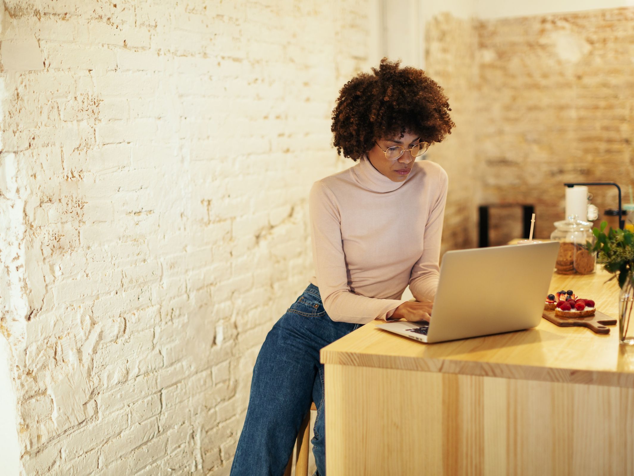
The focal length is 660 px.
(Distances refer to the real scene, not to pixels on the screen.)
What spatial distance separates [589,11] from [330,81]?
2.90 meters

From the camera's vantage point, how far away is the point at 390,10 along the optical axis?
13.0ft

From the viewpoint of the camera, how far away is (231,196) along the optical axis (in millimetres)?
2591

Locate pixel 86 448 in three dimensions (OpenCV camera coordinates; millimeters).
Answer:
(-674, 613, 1949)

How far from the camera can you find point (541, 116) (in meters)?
5.35

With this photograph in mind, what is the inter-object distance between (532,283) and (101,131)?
1.30 metres

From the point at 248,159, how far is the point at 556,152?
3.47 m

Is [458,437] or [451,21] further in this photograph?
[451,21]

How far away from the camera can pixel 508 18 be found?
17.6 feet

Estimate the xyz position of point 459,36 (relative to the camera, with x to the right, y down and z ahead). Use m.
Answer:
(1.07, -1.52, 5.00)

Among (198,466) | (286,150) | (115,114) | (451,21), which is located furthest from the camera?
(451,21)

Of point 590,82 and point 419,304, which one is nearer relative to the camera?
point 419,304

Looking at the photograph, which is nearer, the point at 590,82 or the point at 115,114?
the point at 115,114

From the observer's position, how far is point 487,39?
17.8 ft

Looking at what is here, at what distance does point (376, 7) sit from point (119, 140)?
227cm

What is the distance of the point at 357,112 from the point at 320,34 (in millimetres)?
1246

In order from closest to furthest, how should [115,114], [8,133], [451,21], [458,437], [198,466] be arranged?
[458,437]
[8,133]
[115,114]
[198,466]
[451,21]

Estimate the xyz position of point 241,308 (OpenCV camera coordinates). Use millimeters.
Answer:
(-303, 280, 2661)

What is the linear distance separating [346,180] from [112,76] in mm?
789

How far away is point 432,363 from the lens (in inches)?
56.3

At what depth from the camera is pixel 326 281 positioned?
2049mm

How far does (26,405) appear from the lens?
1767 mm

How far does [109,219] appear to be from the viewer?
6.66ft
